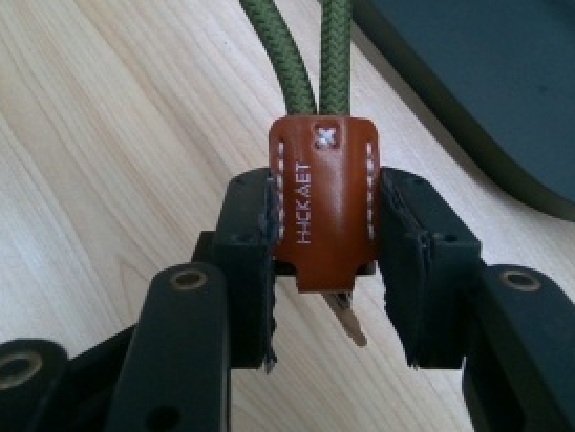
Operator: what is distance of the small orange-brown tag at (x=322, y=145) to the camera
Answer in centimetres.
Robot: 9.3 cm
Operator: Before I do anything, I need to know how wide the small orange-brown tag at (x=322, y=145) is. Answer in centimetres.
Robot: 2.0 cm
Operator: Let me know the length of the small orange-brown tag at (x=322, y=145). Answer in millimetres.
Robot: 36 mm
